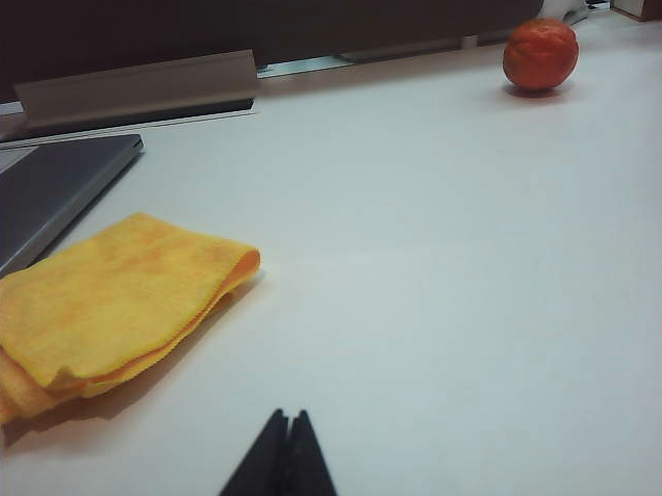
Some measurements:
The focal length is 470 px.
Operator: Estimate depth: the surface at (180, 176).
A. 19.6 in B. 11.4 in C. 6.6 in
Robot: A.
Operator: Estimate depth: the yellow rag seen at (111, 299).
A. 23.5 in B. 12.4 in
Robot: B.
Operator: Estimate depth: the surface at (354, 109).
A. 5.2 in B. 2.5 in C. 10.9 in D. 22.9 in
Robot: D.
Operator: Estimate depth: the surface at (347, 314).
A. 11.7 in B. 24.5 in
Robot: A.
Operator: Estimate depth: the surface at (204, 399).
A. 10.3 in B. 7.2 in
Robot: A.
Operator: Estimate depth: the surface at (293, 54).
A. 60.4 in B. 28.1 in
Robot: B.
